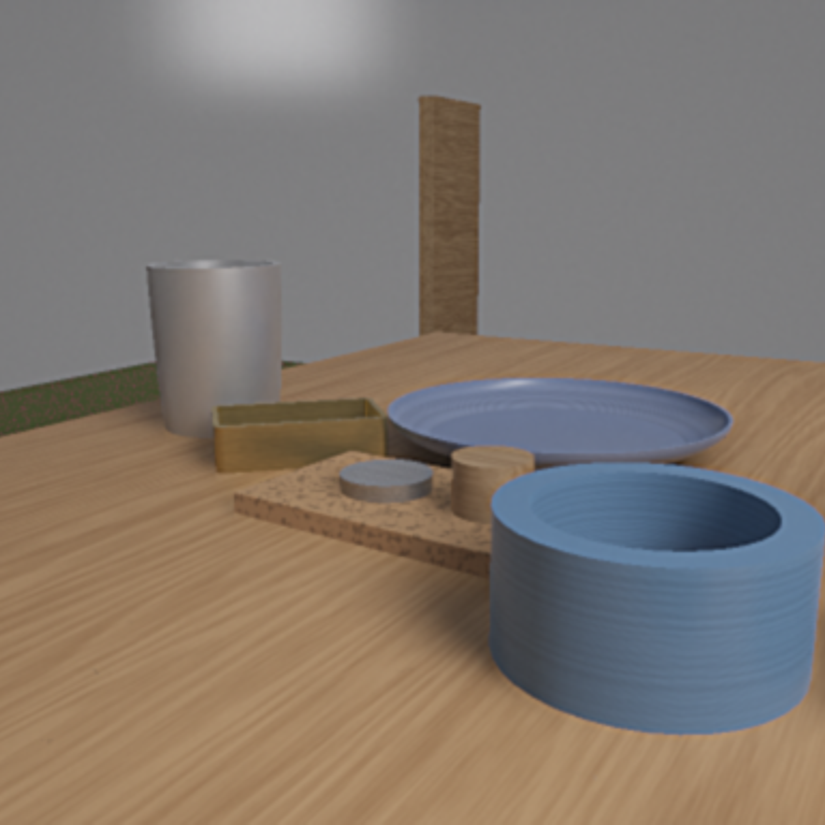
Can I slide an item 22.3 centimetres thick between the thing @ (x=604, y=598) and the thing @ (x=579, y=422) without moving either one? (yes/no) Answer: No.
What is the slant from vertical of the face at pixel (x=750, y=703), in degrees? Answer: 0
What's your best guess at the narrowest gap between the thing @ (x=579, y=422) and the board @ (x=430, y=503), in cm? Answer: 1.4
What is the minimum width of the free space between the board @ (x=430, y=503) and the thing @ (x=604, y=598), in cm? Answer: 2.0
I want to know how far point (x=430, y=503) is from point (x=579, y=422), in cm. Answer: 20.4
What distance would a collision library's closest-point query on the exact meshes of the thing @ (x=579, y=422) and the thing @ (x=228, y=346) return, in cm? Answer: 7.7
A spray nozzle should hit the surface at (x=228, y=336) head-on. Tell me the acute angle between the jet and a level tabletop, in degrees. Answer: 2
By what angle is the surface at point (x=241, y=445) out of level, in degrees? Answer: 90
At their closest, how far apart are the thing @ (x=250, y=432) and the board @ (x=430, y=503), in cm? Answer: 0.8
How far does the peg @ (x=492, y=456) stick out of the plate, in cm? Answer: 2.4
